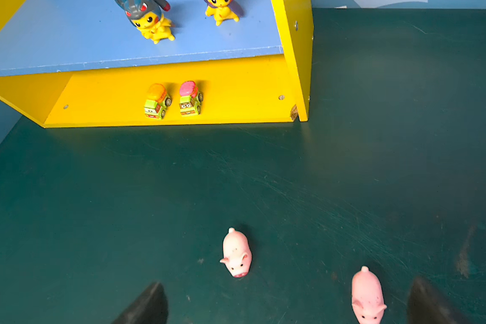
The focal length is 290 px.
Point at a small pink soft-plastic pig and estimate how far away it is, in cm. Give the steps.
Location: (369, 305)
Endpoints: (352, 301), (382, 293)
Span in the image = sqrt((382 - 352)^2 + (301 - 293)^2) = 31 px
Real span: about 3.2 cm
Distance from the camera = focal length * real span / span in the image = 290 * 3.2 / 31 = 29.9 cm
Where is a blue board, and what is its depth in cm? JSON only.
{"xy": [69, 31], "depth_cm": 43.4}
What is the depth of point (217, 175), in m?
0.424
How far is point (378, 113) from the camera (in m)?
0.423
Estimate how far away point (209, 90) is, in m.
0.502
